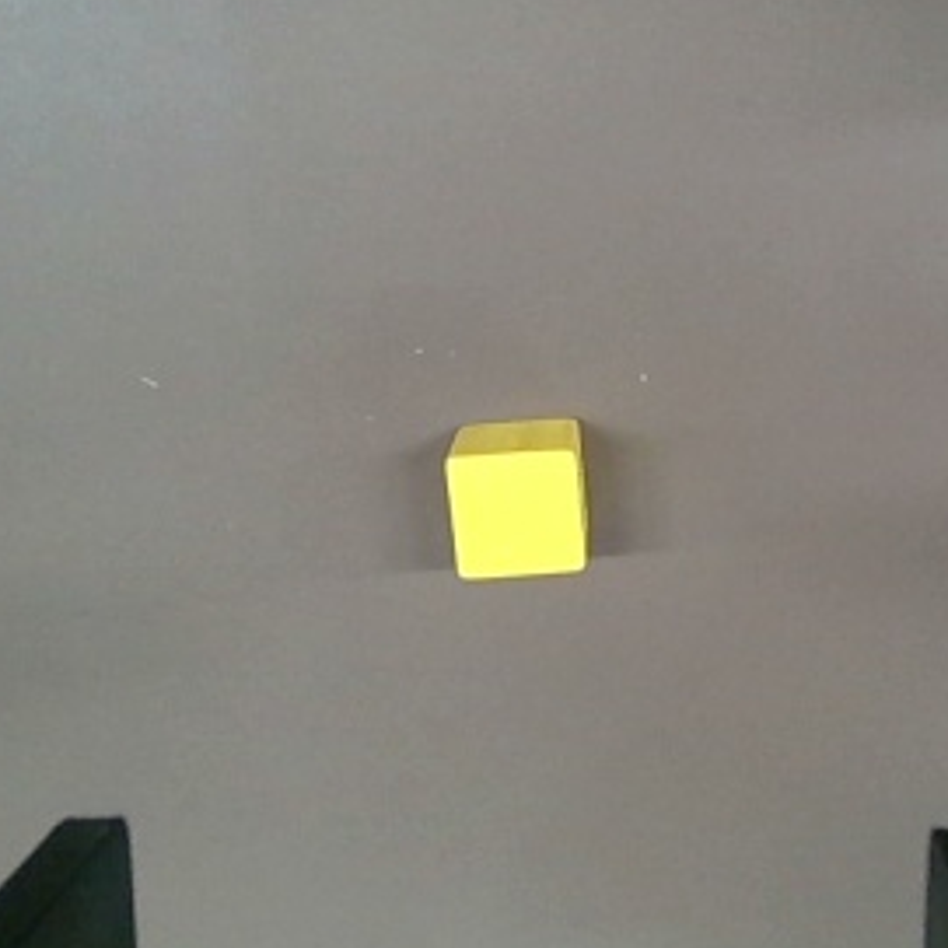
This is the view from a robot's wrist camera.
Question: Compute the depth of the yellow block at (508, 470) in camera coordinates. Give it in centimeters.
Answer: 50.5 centimeters

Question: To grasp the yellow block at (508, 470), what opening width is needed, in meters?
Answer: 0.051 meters

